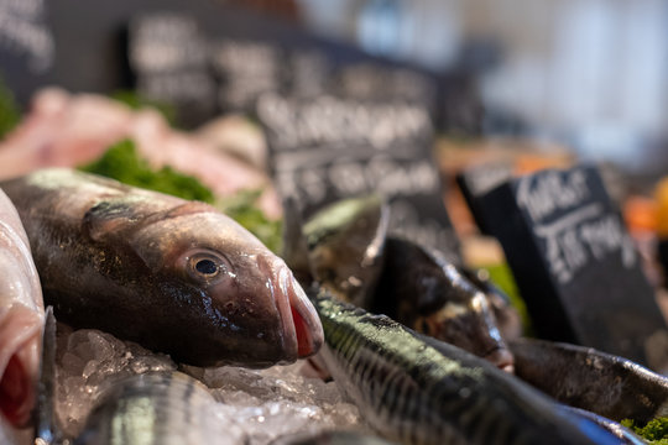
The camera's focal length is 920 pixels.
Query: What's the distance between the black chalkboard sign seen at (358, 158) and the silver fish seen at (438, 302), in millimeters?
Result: It's about 325 millimeters.
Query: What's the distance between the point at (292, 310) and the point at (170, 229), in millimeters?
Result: It's about 68 millimeters.
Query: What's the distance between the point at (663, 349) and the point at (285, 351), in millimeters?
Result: It's about 311 millimeters.
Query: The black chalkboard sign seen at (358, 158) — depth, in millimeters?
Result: Depth: 800 millimeters.
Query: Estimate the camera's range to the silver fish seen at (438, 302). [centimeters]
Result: That's 49.3 centimeters.
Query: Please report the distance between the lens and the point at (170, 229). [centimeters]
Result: Around 42.1 centimeters.
